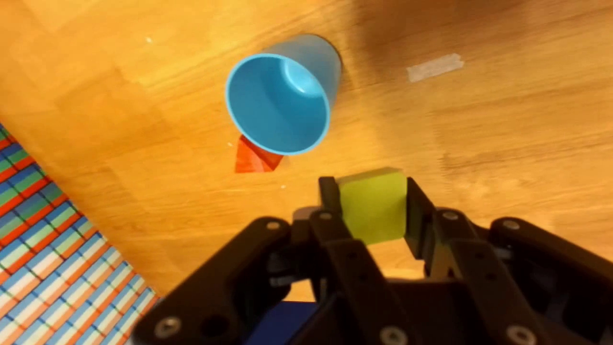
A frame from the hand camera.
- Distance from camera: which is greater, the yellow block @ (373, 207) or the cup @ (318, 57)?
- The cup, it's more distant.
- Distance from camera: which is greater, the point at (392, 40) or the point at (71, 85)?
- The point at (71, 85), it's more distant.
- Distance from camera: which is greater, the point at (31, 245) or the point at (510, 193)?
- The point at (31, 245), it's more distant.
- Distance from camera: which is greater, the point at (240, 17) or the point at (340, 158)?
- The point at (340, 158), it's more distant.
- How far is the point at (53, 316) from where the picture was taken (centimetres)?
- It's roughly 60.4 centimeters from the lens.
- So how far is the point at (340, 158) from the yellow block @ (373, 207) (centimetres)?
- It's about 20.9 centimeters.
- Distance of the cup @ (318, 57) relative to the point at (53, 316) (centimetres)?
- Estimated: 65.7 centimeters.
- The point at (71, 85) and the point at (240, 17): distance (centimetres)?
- I'd say 25.6 centimeters.
